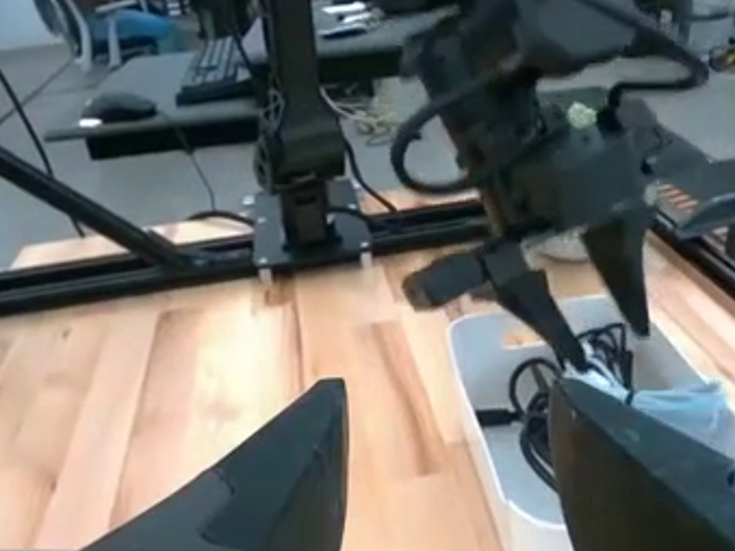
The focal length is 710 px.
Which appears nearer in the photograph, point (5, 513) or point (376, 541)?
point (376, 541)

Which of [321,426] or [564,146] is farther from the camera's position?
[564,146]

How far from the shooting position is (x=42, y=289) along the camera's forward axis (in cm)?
73.8

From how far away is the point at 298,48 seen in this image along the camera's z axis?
641 mm

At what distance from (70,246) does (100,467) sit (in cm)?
41.3

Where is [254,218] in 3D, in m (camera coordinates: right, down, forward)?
(-0.127, -0.064, 0.801)

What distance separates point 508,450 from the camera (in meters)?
0.472

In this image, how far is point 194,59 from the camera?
1.366m

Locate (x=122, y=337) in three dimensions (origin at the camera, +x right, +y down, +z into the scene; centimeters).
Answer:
(-23.0, 5.9, 66.9)

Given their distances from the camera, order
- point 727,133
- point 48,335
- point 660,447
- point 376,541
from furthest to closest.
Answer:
point 727,133, point 48,335, point 376,541, point 660,447

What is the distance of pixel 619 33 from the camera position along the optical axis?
0.327m

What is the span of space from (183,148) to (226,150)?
0.069 meters

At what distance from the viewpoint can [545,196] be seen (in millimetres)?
352

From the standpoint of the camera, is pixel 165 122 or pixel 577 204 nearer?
pixel 577 204

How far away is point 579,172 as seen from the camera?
0.340 meters

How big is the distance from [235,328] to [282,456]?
597mm

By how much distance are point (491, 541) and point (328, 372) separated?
21.5 centimetres

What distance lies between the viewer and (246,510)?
65mm

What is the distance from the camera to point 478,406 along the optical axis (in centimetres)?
50.6

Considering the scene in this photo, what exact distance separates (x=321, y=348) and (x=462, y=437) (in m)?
0.170

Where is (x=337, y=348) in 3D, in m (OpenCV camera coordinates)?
(-0.026, 0.064, 0.620)

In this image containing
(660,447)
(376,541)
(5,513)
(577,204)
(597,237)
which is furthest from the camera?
(5,513)

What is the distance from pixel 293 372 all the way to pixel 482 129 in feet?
0.980
